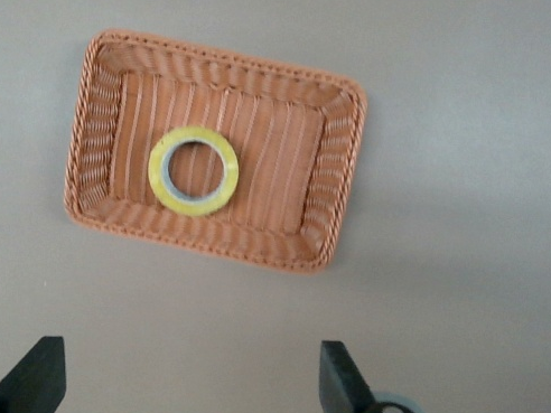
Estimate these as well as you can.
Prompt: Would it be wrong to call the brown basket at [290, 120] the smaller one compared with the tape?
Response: Yes

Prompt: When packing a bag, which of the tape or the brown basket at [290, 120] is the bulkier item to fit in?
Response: The brown basket

